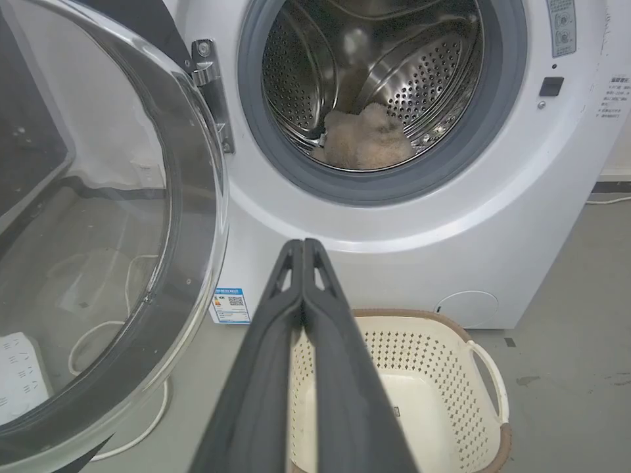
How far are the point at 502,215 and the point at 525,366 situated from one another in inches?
13.27

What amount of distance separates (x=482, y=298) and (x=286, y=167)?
42.1 cm

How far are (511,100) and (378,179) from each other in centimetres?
19.9

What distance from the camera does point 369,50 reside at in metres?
0.686

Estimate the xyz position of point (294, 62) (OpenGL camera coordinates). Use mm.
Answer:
(-48, 392, -710)

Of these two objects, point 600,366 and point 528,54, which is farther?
point 600,366

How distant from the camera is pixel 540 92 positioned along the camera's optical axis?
0.379 meters

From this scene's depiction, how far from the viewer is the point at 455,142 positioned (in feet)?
1.472

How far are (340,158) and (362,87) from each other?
19.6 centimetres

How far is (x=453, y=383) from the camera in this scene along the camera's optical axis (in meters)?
0.525

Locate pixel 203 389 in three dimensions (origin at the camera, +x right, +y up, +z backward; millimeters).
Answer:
(-210, -287, -601)

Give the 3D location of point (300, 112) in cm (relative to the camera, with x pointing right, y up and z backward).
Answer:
(-3.8, 30.3, -77.8)

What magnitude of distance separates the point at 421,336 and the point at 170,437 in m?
0.460

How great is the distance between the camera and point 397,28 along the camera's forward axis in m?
0.646

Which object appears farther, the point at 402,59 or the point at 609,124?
the point at 402,59

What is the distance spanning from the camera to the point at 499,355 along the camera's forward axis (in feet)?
2.076

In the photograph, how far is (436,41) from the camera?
633mm

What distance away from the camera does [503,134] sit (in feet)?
1.363

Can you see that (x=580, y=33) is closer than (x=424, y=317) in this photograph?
Yes

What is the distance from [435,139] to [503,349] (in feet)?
1.437

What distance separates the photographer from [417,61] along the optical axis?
673mm

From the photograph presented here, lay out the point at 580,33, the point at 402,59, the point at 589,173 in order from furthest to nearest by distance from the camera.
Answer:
the point at 402,59
the point at 589,173
the point at 580,33

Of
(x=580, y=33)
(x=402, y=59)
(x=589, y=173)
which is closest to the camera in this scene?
(x=580, y=33)
